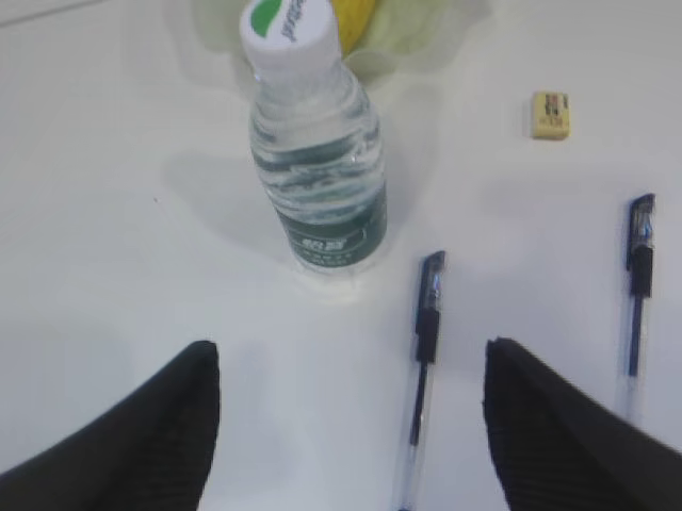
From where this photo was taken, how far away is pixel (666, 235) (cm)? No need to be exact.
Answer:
Roughly 31 cm.
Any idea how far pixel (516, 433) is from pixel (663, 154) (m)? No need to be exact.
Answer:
They're about 0.31 m apart.
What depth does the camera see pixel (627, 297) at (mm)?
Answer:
Roughly 299 mm.
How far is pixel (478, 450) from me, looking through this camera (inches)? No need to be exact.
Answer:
Roughly 11 in from the viewpoint.
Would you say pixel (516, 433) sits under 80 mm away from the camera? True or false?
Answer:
False.
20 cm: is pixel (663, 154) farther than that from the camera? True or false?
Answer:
True.
